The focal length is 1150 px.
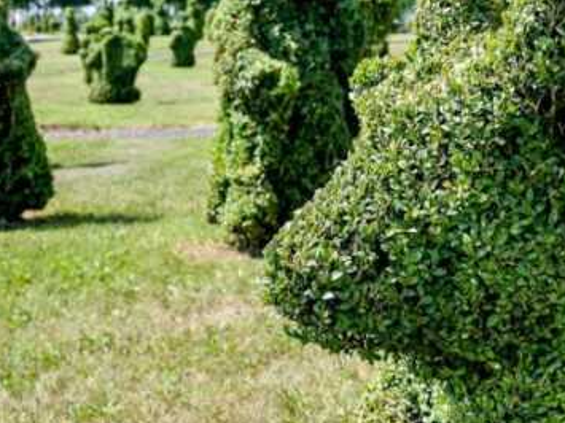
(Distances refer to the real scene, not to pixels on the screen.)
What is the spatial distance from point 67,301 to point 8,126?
12.1ft

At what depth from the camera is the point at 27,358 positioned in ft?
26.6

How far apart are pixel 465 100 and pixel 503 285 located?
641 mm

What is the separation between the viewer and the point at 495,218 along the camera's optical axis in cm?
389

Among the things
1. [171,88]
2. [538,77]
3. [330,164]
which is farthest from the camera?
[171,88]

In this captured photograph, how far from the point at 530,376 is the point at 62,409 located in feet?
12.7

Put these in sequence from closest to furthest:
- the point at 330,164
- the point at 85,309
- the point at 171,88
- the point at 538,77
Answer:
the point at 538,77
the point at 85,309
the point at 330,164
the point at 171,88

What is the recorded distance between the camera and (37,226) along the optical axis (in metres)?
12.8

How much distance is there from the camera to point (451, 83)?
4.03 metres

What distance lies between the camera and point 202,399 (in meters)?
7.21

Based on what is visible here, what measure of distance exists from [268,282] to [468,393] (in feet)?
2.76

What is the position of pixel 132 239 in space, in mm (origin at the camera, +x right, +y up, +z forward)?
(-1537, -284, 11769)

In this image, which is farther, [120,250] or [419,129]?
[120,250]

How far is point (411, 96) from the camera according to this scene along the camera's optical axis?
4084 mm

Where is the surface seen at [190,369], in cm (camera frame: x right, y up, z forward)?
(-63, -107, 779)

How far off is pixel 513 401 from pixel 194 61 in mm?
37713

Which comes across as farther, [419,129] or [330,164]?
[330,164]

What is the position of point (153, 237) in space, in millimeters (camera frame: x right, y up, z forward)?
(-1326, -267, 11782)

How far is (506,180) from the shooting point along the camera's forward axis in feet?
12.9

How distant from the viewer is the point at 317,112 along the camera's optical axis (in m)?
10.9

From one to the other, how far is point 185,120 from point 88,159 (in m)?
6.04

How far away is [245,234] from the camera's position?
35.8 ft

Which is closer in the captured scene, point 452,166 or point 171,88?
point 452,166
